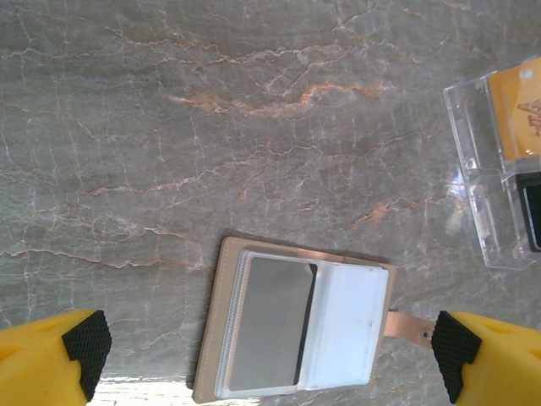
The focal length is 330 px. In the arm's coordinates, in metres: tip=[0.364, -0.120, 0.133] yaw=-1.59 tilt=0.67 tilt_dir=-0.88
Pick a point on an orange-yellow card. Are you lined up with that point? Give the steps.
Orange-yellow card: pixel (516, 86)
Spot straight below the gripper: (168, 257)
Offset right in the image ≈ 0.298 m
Offset up in the image ≈ 0.129 m
Image right, in the arm's axes = (cos(yaw), sin(yaw)) = (cos(-1.59), sin(-1.59)) = (-0.019, -1.000)
Image up, in the arm's axes = (-sin(yaw), cos(yaw)) = (1.000, -0.019)
Move = offset right × image right + offset up × image up = 0.298 × (-0.019, -1.000) + 0.129 × (1.000, -0.019) = (0.123, -0.300) m
Goal = tip + move = (0.364, -0.120) + (0.123, -0.300) = (0.487, -0.420) m
Length of the move = √(0.123² + (-0.300)²) = 0.324 m
Lined up (within 0.02 m)? 0.324 ≥ 0.02, so no
